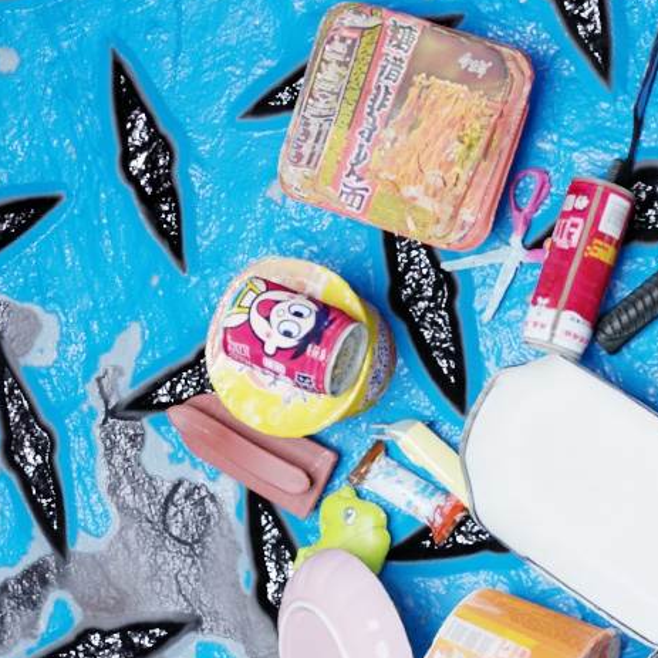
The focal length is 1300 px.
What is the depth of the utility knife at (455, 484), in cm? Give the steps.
Edges: (419, 420), (435, 559)
True span across the view ≈ 11.4 cm
Apparent span = √((435 − 419)² + (559 − 420)²) = 140 px
Depth = focal length × true span ÷ apparent span = 1300 × 11.4 ÷ 140 = 105.9 cm
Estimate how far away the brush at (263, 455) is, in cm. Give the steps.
Edges: (168, 408), (323, 492)
True span across the view ≈ 14.9 cm
Apparent span = √((323 − 168)² + (492 − 408)²) = 176 px
Depth = focal length × true span ÷ apparent span = 1300 × 14.9 ÷ 176 = 110.1 cm
